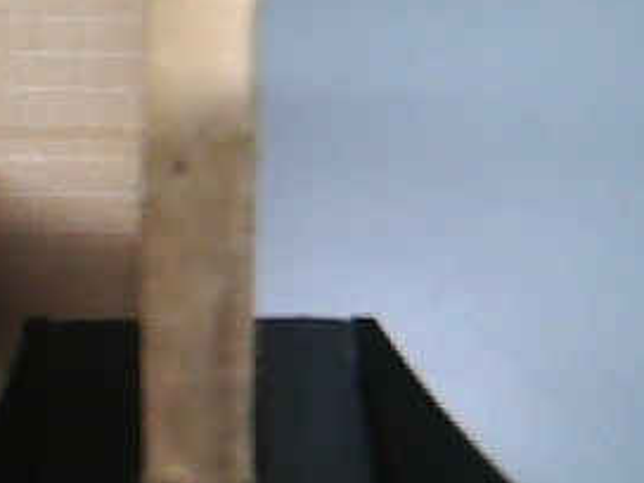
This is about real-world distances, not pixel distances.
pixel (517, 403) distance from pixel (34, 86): 1.01 meters.
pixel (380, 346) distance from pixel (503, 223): 1.04 meters.
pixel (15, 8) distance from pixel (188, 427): 0.20 meters.
